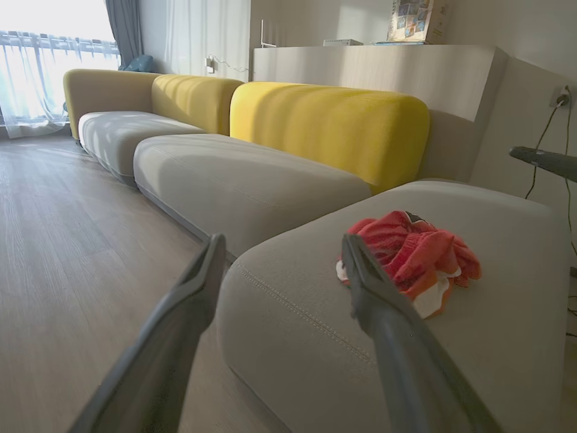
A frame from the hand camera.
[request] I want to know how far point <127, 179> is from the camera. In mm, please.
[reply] 1650 mm
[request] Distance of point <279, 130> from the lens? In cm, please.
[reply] 153.3 cm
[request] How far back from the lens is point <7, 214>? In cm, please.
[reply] 135.9 cm
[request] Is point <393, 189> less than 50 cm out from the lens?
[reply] Nope
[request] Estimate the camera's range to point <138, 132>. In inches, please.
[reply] 64.2 in
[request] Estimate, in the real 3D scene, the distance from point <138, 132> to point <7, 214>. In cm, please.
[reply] 73.1 cm
